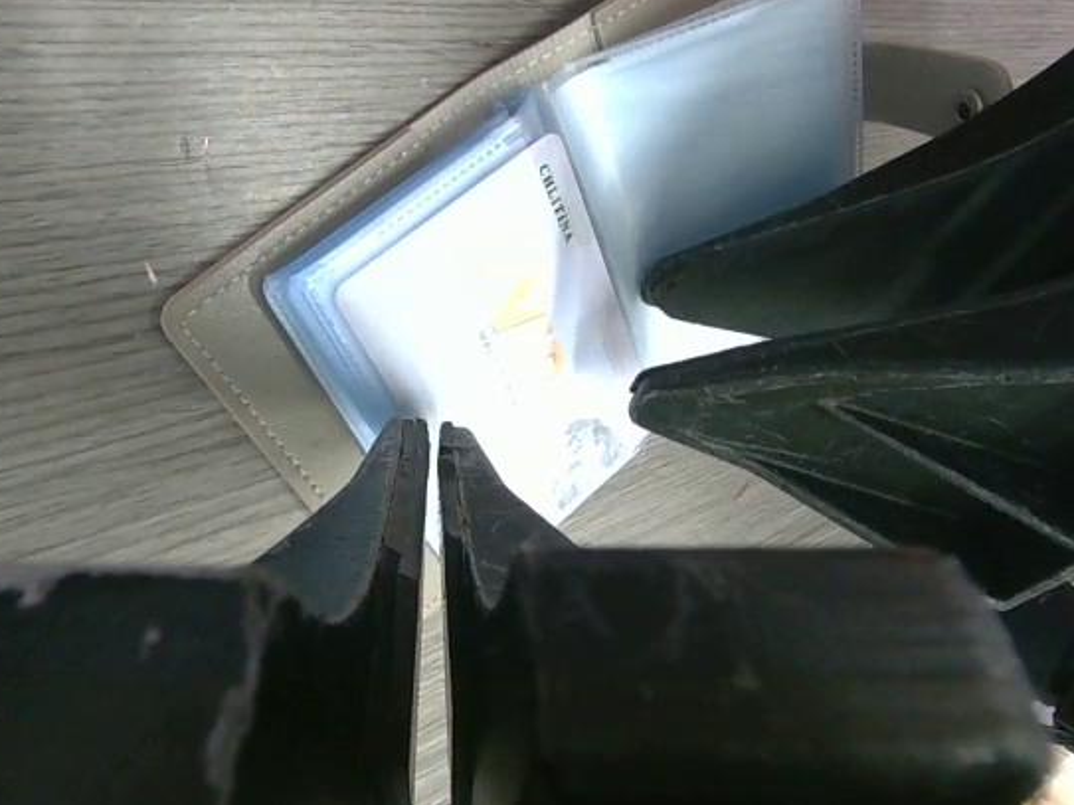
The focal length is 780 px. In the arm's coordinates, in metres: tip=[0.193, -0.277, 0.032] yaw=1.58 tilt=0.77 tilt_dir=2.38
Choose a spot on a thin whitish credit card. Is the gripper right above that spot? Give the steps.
Thin whitish credit card: at (487, 317)
Where the gripper would land: (377, 406)
Offset right in the image ~ 0.017 m
Offset up in the image ~ 0.020 m
Image right, in the arm's axes = (cos(yaw), sin(yaw)) = (cos(1.58), sin(1.58)) = (-0.009, 1.000)
Image up, in the arm's axes = (-sin(yaw), cos(yaw)) = (-1.000, -0.009)
Move = offset right * image right + offset up * image up = 0.017 * (-0.009, 1.000) + 0.020 * (-1.000, -0.009) = (-0.020, 0.017) m
Goal = tip + move = (0.193, -0.277) + (-0.020, 0.017) = (0.173, -0.260) m
Distance to move = sqrt((-0.020)**2 + 0.017**2) = 0.026 m
Lined up (within 0.02 m)? 0.026 >= 0.02, so no
